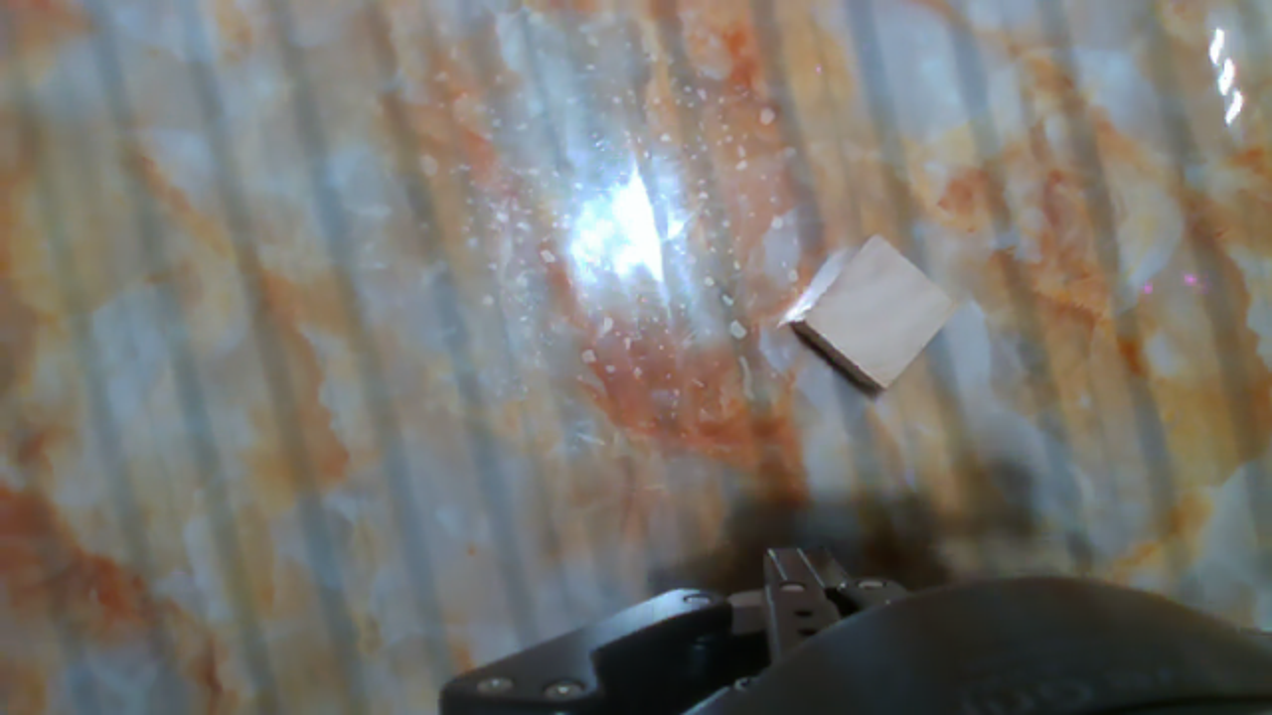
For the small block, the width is 0.049 meters.
